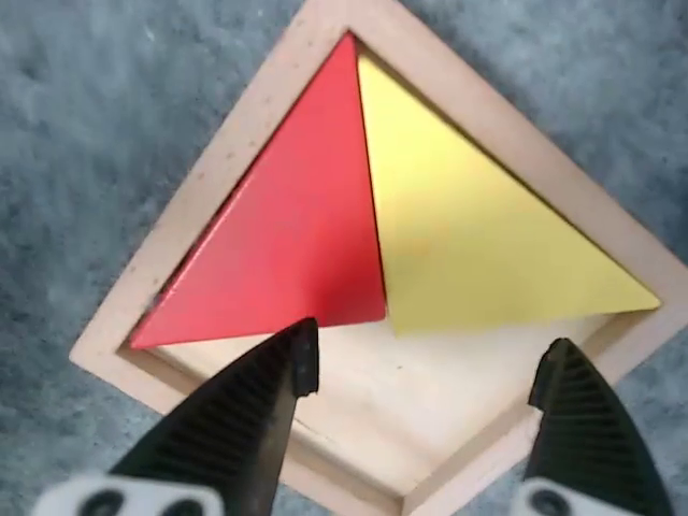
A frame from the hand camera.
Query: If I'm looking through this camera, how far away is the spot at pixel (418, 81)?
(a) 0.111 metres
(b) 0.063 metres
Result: (a)
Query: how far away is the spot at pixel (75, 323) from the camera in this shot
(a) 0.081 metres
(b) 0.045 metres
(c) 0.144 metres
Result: (c)
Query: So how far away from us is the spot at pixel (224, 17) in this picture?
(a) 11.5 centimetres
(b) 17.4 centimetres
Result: (a)
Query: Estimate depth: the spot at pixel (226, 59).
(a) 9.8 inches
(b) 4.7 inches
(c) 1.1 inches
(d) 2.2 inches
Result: (b)
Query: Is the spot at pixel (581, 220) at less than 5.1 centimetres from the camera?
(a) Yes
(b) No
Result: (b)
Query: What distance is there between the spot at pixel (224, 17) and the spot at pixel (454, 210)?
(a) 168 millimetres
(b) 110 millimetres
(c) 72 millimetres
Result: (c)
